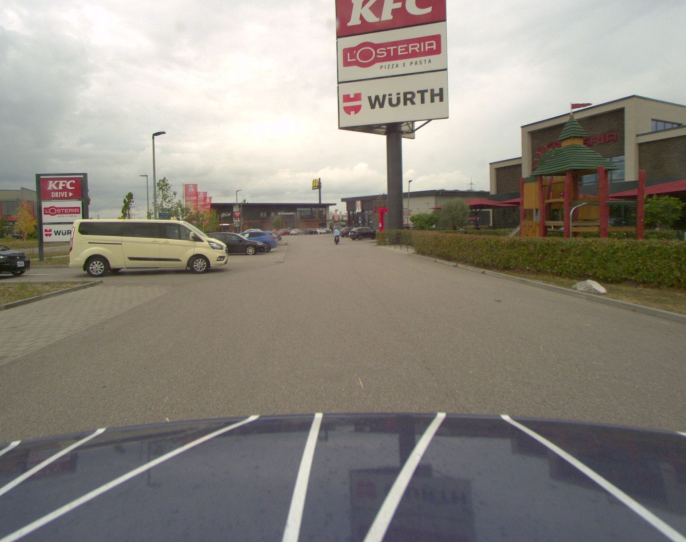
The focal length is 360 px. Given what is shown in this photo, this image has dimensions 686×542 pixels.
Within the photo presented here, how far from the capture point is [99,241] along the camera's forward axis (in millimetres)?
11698

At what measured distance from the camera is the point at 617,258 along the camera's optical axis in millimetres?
8881

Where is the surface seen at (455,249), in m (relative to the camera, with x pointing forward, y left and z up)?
(13.87, -4.16, 0.86)

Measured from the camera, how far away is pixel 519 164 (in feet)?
104

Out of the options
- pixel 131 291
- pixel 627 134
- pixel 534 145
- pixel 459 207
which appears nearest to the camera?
pixel 131 291

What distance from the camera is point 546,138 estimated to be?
29.4m

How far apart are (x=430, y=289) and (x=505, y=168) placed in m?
28.4

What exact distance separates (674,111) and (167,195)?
36686 mm

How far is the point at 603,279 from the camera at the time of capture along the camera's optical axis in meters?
9.06

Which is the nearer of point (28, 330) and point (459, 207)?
point (28, 330)

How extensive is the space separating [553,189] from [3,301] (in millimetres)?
18409

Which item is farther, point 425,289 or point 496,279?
point 496,279

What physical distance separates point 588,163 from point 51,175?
74.9 feet

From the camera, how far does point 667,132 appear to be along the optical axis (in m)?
22.7

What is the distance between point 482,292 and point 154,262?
34.1ft

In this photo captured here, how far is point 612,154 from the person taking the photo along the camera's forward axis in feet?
84.0

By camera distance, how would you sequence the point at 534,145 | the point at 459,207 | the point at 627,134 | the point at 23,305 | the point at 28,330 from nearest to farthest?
the point at 28,330 < the point at 23,305 < the point at 459,207 < the point at 627,134 < the point at 534,145

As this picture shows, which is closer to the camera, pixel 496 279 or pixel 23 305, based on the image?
pixel 23 305

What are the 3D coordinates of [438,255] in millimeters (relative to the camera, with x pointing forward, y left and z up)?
(15953, -4021, 727)

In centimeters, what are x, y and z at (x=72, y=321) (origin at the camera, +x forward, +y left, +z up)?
(681, 524, -97)

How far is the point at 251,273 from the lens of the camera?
44.9 ft

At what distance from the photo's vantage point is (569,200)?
40.2ft

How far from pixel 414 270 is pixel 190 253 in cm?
809
